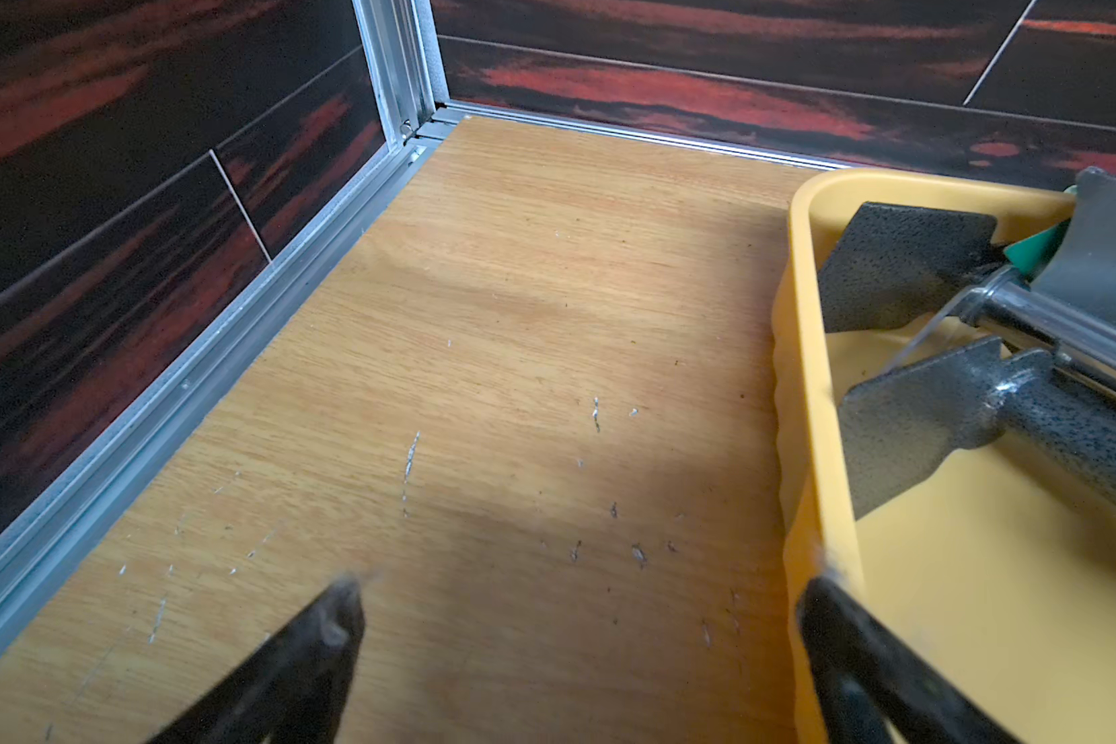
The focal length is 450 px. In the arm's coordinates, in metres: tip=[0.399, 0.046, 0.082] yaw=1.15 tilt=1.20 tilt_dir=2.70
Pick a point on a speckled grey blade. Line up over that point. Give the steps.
Speckled grey blade: at (908, 254)
Spot straight below the gripper: (561, 667)
Gap right in the image ≈ 0.156 m
Gap up in the image ≈ 0.140 m
Image right, in the arm's axes = (cos(yaw), sin(yaw)) = (cos(1.15), sin(1.15)) = (0.408, 0.913)
Image up, in the arm's axes = (-sin(yaw), cos(yaw)) = (-0.913, 0.408)
Move = gap right * image right + gap up * image up = 0.156 * (0.408, 0.913) + 0.140 * (-0.913, 0.408) = (-0.064, 0.200) m
New position = tip + move = (0.399, 0.046) + (-0.064, 0.200) = (0.335, 0.246) m
Length of the move = sqrt((-0.064)^2 + 0.200^2) = 0.210 m
Lined up to begin with (within 0.02 m)? 0.210 >= 0.02, so no
